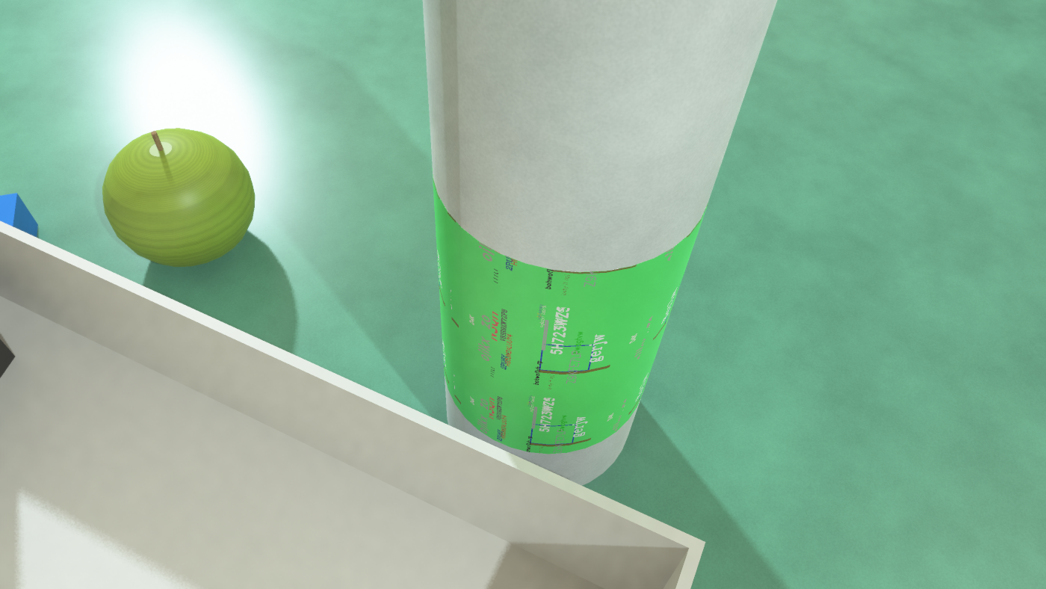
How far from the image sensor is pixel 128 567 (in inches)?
12.09

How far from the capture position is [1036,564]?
0.330m

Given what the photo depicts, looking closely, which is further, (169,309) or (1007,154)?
(1007,154)

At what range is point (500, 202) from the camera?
0.663ft

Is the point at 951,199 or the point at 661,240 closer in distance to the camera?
the point at 661,240

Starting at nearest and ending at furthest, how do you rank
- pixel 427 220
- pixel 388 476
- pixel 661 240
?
1. pixel 661 240
2. pixel 388 476
3. pixel 427 220

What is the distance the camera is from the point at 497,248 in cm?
21.7

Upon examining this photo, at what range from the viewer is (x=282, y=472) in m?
0.335

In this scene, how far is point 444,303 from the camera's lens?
272 millimetres

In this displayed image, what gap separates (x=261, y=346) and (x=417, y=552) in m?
0.107

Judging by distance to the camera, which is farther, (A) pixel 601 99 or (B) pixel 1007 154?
(B) pixel 1007 154

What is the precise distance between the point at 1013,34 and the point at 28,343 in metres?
0.684

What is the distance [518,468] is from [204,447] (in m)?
0.160

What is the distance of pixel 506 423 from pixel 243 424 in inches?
5.25

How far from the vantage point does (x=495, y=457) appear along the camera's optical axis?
0.266 m

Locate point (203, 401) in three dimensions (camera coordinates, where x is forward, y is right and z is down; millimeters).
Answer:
(354, -148, 49)

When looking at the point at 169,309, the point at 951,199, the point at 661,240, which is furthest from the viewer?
the point at 951,199

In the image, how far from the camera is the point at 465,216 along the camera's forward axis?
21.8cm

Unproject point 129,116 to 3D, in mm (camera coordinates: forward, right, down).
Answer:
(475, -245, -111)

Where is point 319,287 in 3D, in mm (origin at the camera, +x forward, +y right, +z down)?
(402, -107, -4)

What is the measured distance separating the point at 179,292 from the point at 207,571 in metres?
0.151

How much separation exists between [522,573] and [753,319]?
0.597 ft

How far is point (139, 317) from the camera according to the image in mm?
319
